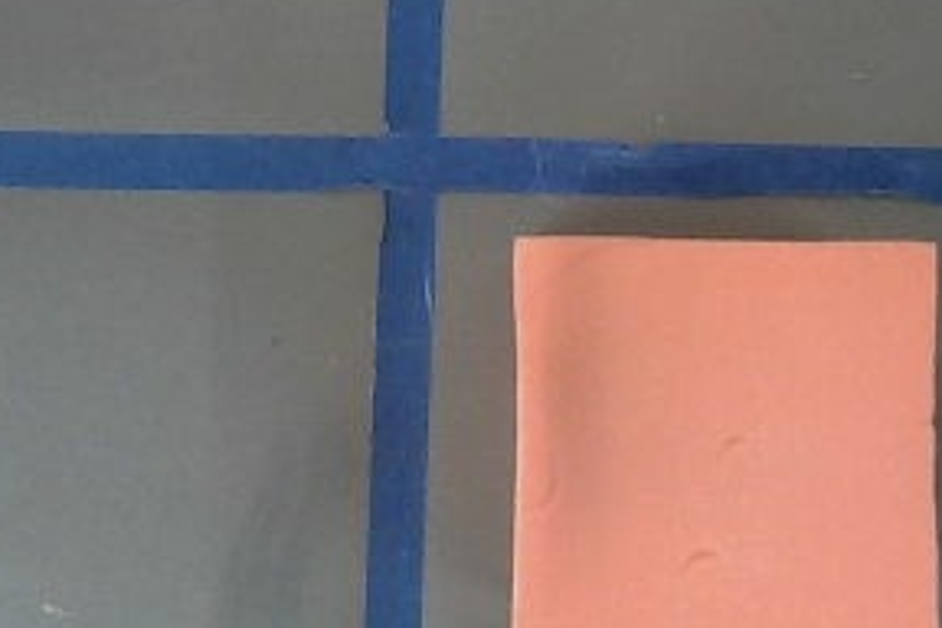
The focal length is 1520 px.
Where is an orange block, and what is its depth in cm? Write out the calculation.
Position in the image: (724, 469)
Edges: (514, 468), (936, 472)
Size in the image = √((936 - 514)² + (472 - 468)²) = 422 px
True size ≈ 5.7 cm
Depth = focal length × true size / size in the image = 1520 × 5.7 / 422 = 20.5 cm
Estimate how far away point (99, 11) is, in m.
0.265
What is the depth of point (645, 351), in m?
0.206
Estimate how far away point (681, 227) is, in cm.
26.1
